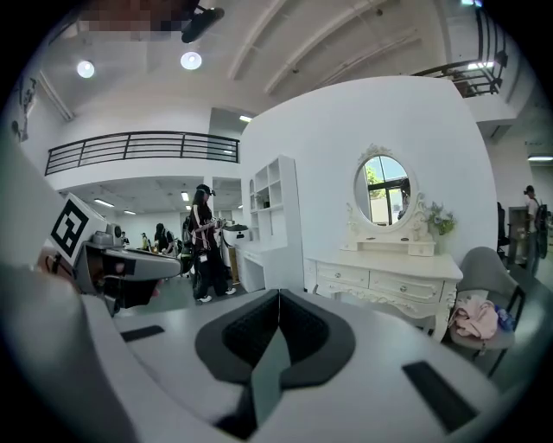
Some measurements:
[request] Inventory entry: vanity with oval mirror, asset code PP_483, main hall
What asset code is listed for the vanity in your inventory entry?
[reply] PP_483
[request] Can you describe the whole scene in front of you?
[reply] I see a bright, white-walled indoor space with a vanity, an oval mirror and a shelving unit against a curved wall. A chair with some fabric on it stands to the right, and people are standing in the background. There is a balcony with a dark railing above on the left, and my gripper is at the bottom of the view.
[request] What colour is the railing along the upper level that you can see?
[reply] Black
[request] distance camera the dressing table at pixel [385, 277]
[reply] 0.58m
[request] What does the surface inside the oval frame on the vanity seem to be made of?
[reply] Mirrored glass
